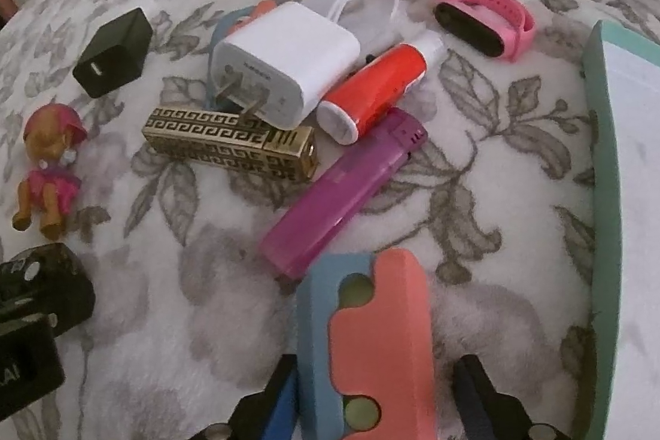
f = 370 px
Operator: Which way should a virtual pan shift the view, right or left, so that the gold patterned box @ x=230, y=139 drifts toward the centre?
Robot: left
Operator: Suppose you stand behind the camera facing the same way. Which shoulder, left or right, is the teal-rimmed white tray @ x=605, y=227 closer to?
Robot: right
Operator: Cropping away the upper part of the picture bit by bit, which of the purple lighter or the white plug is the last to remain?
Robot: the purple lighter
